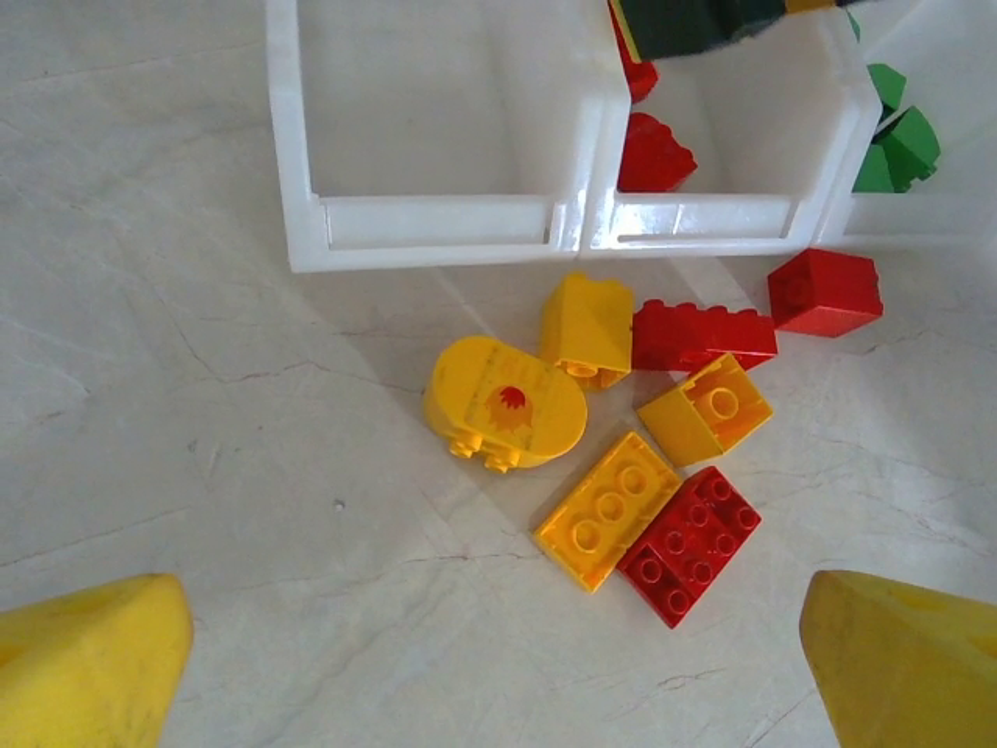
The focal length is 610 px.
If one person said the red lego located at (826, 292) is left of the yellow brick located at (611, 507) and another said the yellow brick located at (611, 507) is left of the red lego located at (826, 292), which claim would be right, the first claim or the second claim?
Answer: The second claim.
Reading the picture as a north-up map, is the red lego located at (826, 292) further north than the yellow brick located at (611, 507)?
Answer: Yes.
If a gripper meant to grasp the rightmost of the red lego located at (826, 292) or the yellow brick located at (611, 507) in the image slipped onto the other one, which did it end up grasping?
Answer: The yellow brick.
